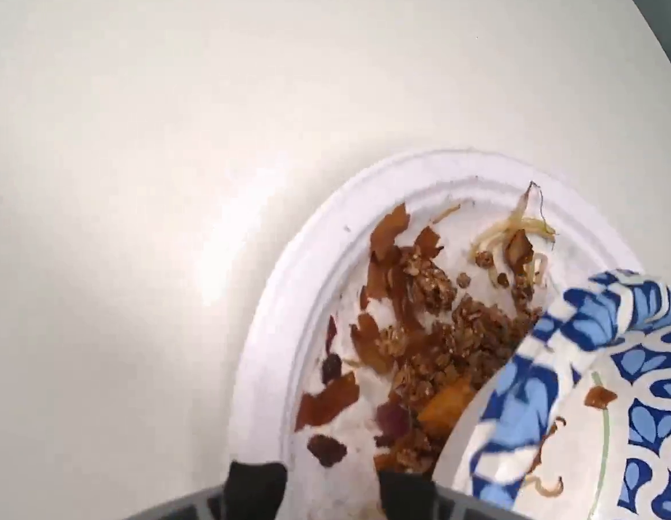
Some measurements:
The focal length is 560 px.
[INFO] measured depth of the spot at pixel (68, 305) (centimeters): 14.8
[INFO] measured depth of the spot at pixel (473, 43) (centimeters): 32.8
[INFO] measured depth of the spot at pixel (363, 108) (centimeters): 24.9
